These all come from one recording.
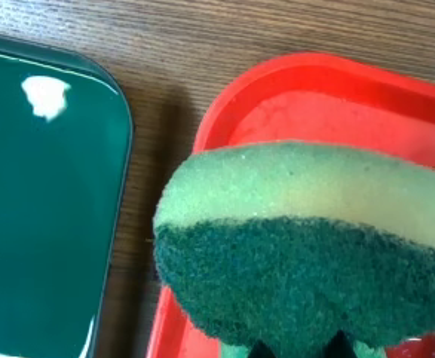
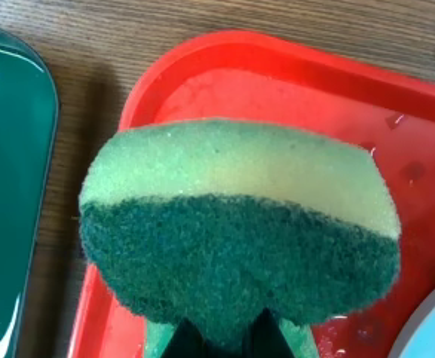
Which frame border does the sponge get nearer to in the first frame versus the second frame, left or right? right
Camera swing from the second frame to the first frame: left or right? left
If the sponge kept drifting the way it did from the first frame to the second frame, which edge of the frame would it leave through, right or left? left
